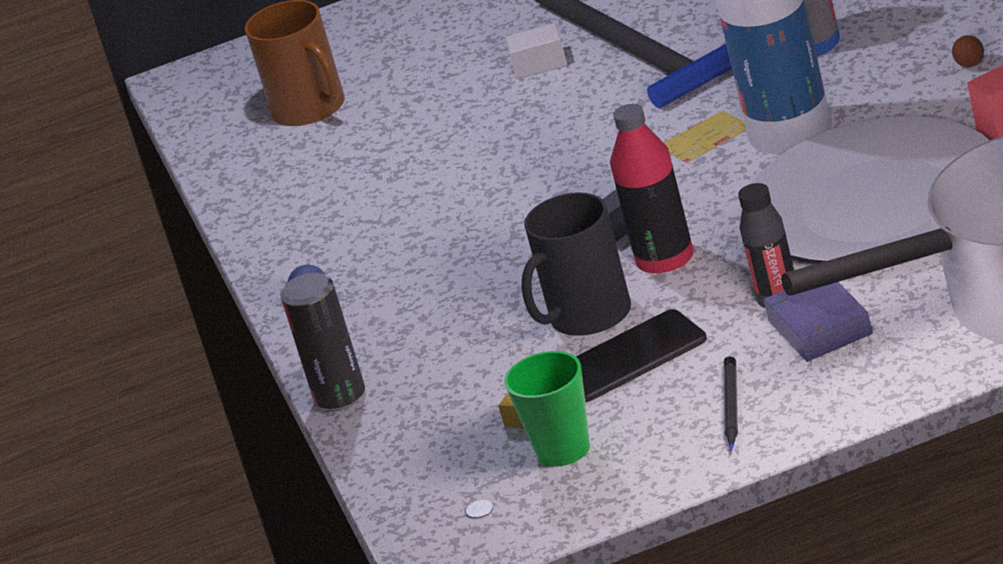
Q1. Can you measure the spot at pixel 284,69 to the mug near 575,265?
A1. ~0.62 m

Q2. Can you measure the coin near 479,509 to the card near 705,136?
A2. ~0.64 m

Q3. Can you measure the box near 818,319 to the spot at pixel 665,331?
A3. ~0.16 m

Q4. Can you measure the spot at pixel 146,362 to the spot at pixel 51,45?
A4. ~1.06 m

